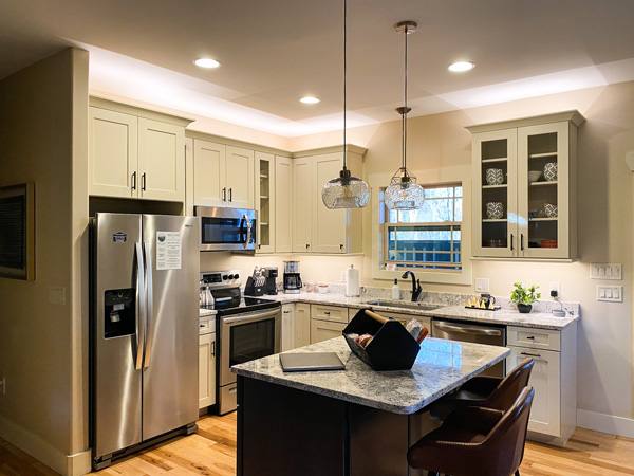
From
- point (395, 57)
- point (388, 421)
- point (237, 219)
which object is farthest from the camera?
point (237, 219)

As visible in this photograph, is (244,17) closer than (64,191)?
Yes

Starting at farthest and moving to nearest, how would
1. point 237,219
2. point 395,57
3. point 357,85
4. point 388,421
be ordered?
point 237,219
point 357,85
point 395,57
point 388,421

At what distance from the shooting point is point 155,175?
12.0 feet

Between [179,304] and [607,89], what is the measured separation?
364 cm

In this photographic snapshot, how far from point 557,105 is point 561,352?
198 cm

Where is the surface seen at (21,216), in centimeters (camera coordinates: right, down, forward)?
(-210, -15, 348)

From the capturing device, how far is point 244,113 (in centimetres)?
475

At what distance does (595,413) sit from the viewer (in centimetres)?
379

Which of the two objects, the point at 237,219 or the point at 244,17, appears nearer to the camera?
the point at 244,17

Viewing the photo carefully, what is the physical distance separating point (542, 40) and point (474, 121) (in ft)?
5.10

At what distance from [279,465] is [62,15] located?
249 cm

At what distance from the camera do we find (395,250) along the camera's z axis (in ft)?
16.3

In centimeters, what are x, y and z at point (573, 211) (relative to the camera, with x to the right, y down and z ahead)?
(196, -21, 374)

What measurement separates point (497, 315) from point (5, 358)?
3.78 meters

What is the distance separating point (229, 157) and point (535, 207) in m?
2.68

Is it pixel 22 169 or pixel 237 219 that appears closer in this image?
pixel 22 169

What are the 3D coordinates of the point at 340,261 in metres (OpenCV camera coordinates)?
(0.26, 0.26, 5.27)

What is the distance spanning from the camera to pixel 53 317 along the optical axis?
3.23 metres

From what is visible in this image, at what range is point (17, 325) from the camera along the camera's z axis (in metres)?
3.62

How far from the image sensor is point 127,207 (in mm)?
4031

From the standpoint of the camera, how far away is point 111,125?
3.37m

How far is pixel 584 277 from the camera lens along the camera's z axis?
3.85 meters
